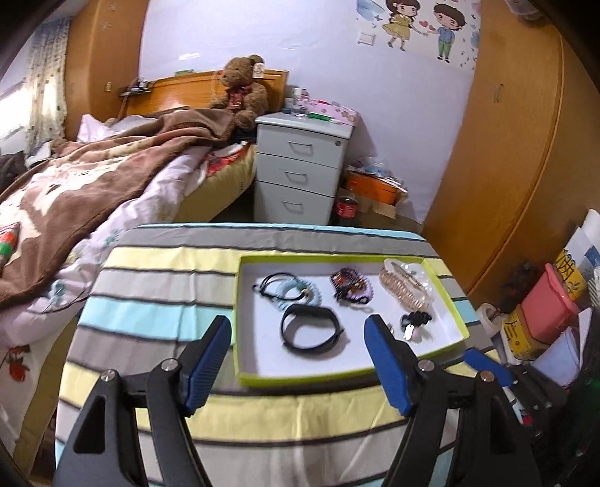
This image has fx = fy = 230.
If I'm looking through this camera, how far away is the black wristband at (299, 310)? It's roughly 235 mm from the lens.
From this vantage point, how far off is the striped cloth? 263 mm, roughly.
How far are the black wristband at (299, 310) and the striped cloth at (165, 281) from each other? It's about 175 mm.
